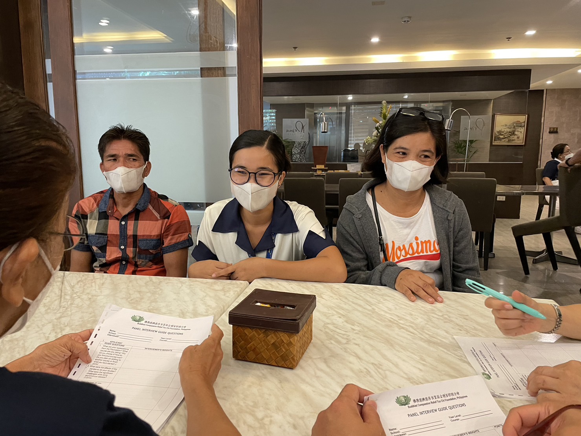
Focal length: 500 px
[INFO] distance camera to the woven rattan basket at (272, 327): 82.9 centimetres.
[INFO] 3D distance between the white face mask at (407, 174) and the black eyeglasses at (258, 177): 42.4 centimetres.
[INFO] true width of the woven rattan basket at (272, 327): 13.8 centimetres.
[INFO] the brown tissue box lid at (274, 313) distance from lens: 83.7 centimetres.
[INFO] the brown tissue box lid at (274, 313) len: 14.3 centimetres.
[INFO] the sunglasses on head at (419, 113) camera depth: 145.1 centimetres.
